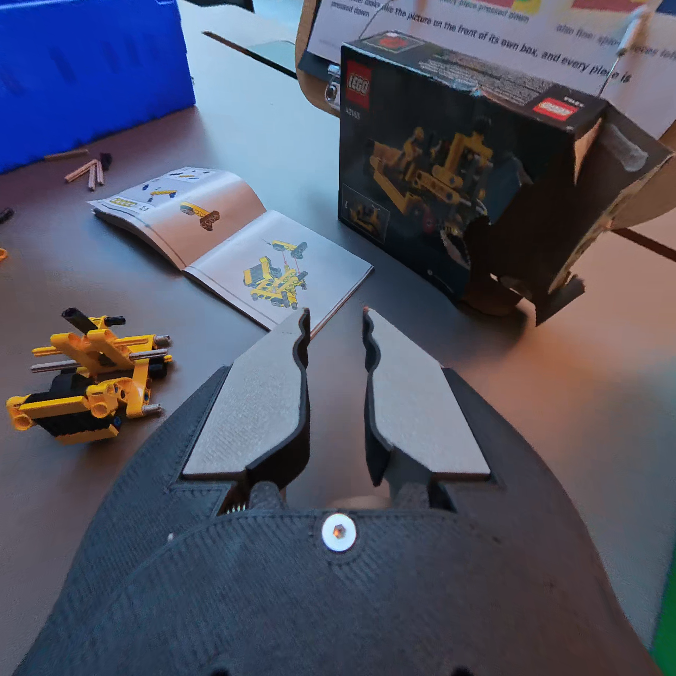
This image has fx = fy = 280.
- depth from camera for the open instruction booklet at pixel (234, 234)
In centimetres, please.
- 24.9 cm
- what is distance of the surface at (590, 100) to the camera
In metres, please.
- 0.133 m
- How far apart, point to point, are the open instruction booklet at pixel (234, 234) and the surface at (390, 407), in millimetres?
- 229 mm
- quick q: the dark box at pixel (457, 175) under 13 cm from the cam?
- no
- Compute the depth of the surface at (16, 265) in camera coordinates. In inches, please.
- 8.6 in
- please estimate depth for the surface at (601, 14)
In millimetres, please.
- 169 mm
